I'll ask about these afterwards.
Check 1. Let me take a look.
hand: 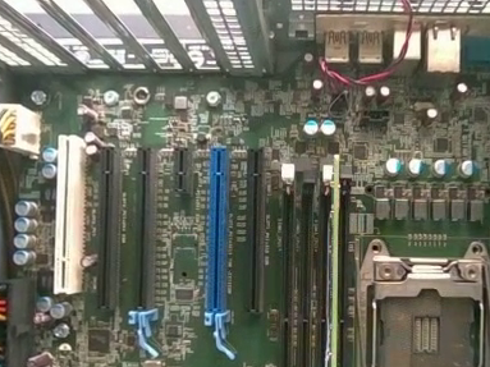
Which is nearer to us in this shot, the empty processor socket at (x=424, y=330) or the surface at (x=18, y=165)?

The empty processor socket at (x=424, y=330).

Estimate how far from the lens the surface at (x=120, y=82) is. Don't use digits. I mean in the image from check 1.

Thirty centimetres.

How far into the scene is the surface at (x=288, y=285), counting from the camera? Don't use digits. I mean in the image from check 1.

Twenty-seven centimetres.

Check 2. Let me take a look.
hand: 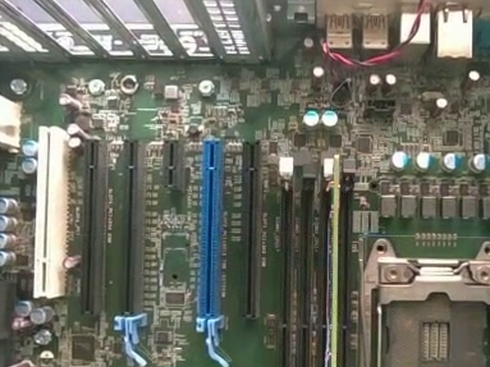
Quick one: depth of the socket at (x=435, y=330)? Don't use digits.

Twenty-four centimetres.

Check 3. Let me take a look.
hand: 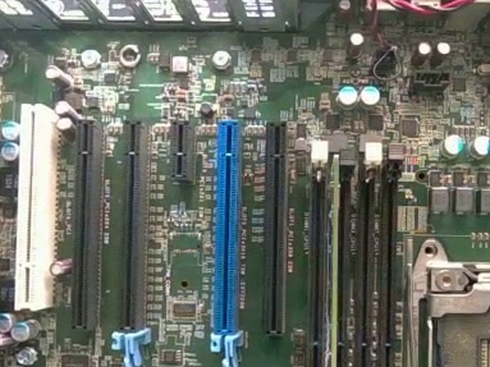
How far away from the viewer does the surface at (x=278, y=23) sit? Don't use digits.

Twenty-two centimetres.

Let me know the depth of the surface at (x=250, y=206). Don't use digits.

Twenty-two centimetres.

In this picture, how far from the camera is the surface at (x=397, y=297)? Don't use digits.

Twenty-one centimetres.

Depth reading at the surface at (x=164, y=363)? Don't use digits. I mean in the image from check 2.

Twenty-six centimetres.

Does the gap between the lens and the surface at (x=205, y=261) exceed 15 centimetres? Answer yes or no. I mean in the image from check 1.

Yes.

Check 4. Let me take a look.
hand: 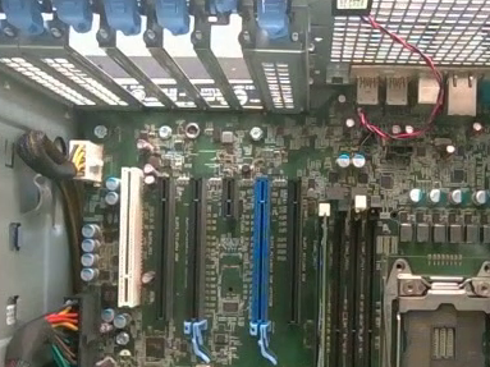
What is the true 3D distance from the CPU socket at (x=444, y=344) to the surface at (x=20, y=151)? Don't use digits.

Twenty-seven centimetres.

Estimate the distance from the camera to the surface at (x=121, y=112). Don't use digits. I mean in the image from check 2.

Twenty-eight centimetres.

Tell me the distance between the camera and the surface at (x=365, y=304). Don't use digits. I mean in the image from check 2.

Twenty-five centimetres.

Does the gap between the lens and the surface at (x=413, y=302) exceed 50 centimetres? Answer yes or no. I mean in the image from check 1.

No.

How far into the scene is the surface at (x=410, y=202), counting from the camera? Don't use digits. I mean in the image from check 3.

Twenty-one centimetres.

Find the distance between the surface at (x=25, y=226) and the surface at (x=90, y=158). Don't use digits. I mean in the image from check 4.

Six centimetres.

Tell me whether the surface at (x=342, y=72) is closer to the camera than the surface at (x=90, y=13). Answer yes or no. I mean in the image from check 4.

No.

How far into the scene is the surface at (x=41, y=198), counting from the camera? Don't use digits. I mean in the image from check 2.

Twenty-seven centimetres.

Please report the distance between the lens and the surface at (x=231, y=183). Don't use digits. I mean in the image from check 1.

Twenty-nine centimetres.

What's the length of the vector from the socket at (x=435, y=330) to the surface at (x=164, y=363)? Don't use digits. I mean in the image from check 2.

Fourteen centimetres.

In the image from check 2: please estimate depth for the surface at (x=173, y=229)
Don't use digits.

Twenty-seven centimetres.

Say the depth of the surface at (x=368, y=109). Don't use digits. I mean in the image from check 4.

Thirty-two centimetres.

